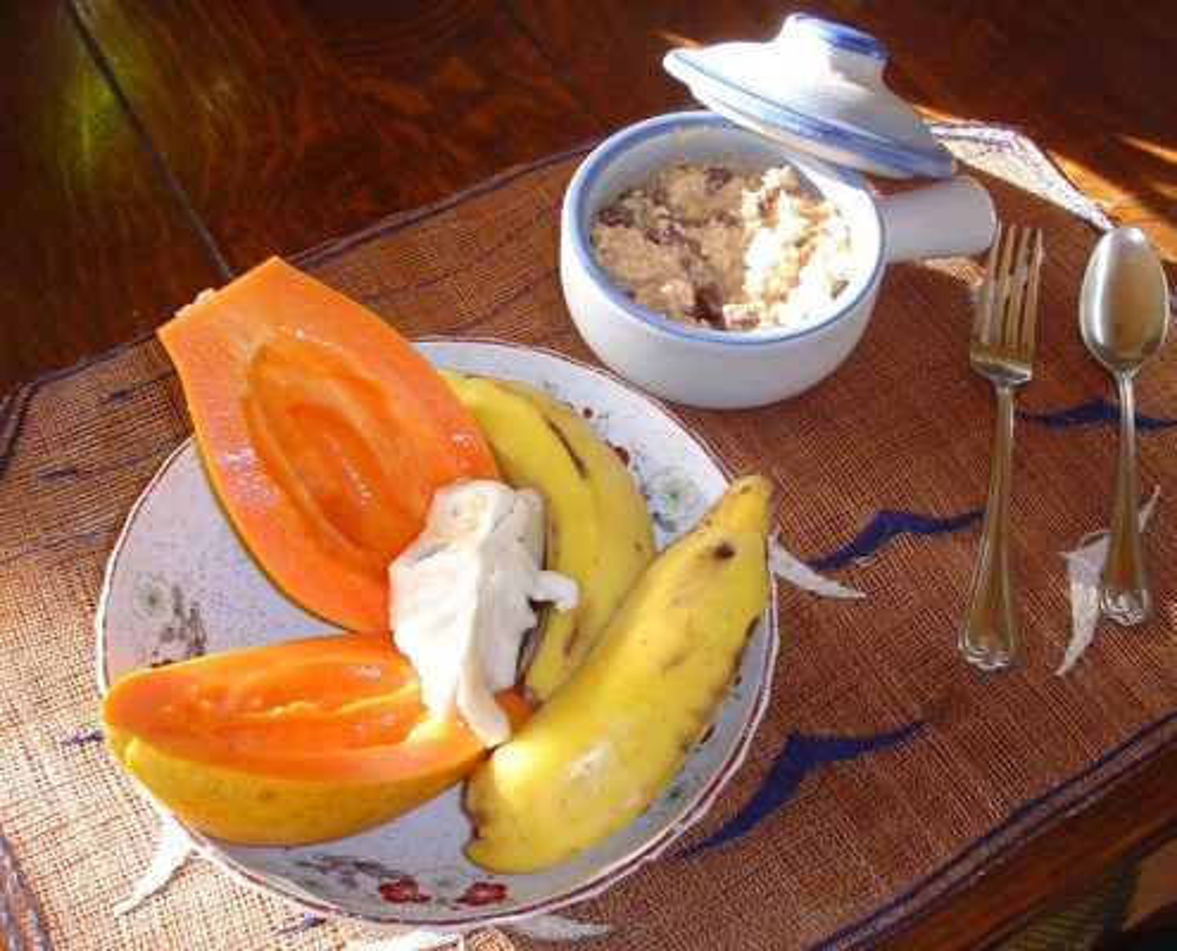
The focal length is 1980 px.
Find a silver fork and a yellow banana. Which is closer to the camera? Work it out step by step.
Silver fork: pixel (1002, 372), depth ≈ 86.1 cm
Yellow banana: pixel (628, 695), depth ≈ 67.1 cm
Compare the depths: 67.1 < 86.1
Closer: yellow banana
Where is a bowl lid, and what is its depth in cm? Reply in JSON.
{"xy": [816, 96], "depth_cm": 79.4}
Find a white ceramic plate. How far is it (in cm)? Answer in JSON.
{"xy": [424, 845], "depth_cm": 70.7}
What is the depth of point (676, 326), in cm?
78.5
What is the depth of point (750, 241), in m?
0.82
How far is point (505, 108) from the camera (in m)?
0.96
